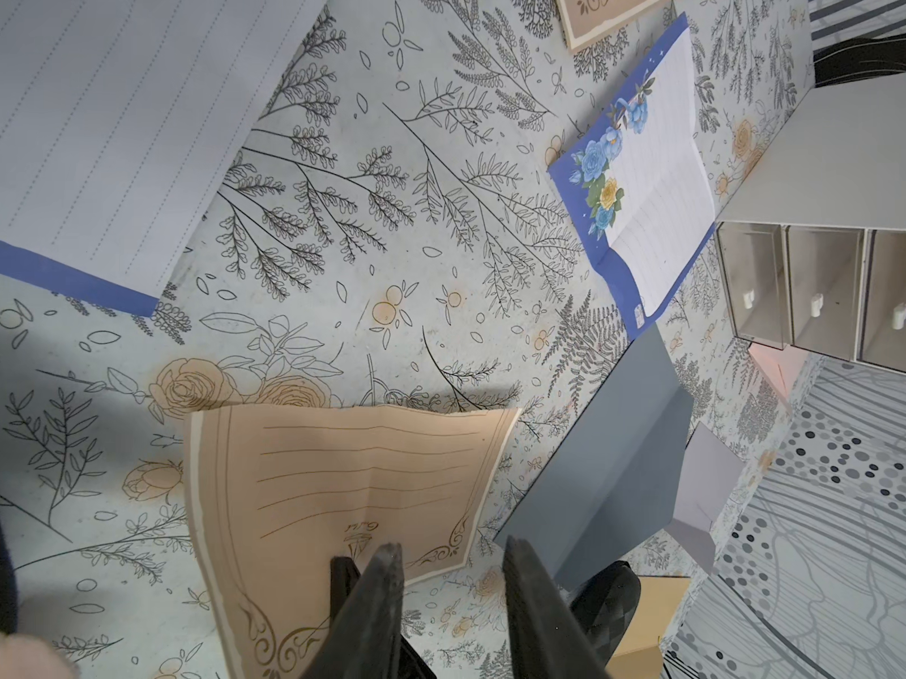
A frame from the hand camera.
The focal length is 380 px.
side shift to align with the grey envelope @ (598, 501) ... 6 in to the right
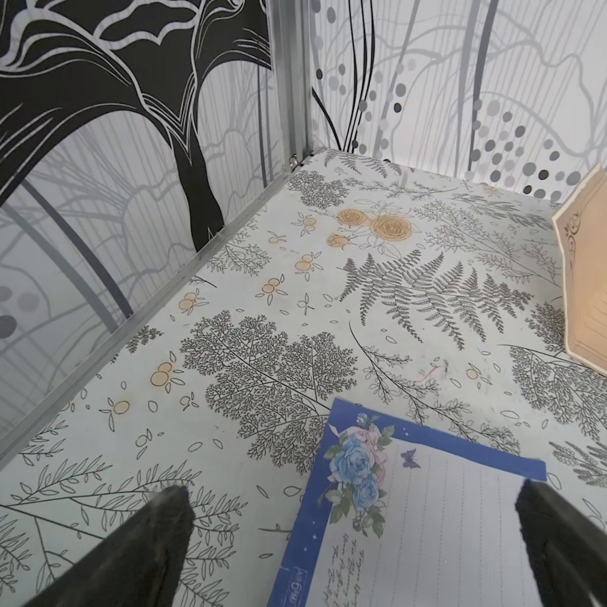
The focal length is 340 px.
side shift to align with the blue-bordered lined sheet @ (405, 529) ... 1 in to the right
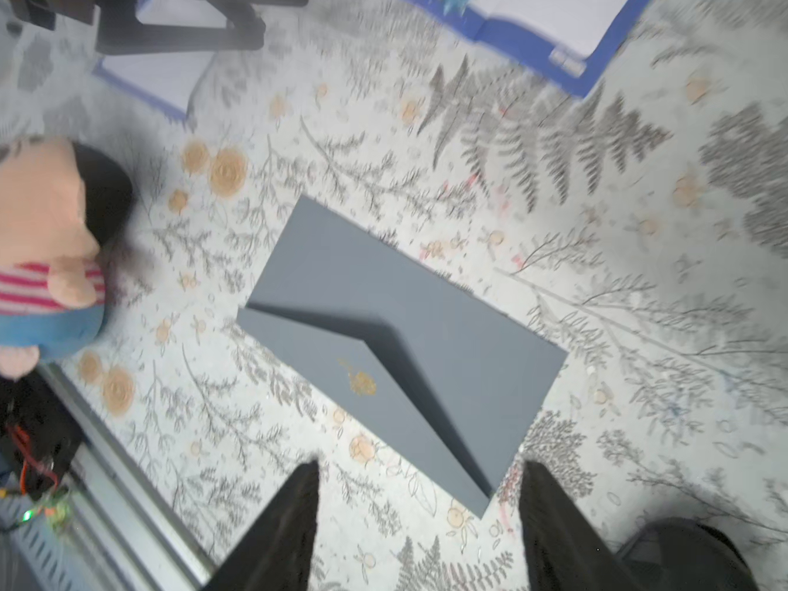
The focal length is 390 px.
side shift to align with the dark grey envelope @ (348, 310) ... 2 in to the left
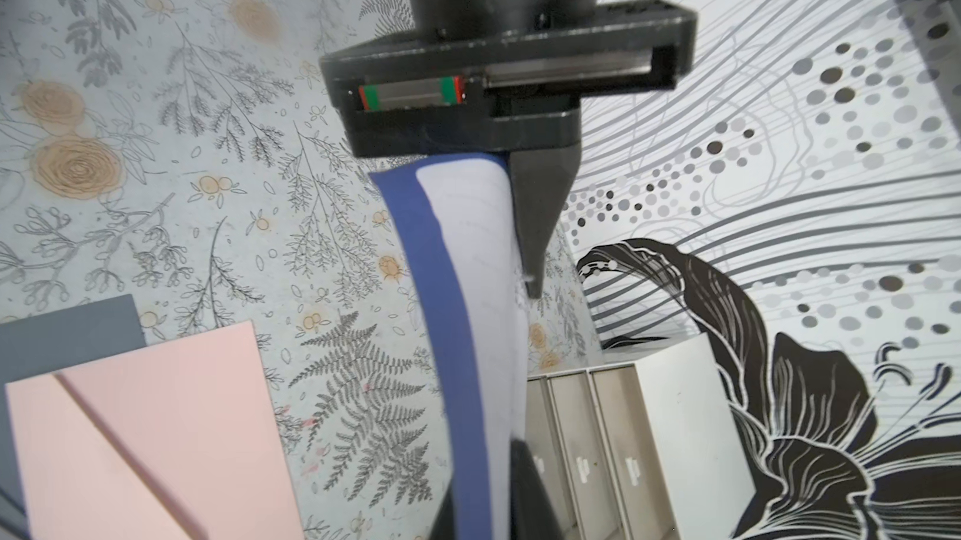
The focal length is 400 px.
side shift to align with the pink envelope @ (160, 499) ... 7 in to the left
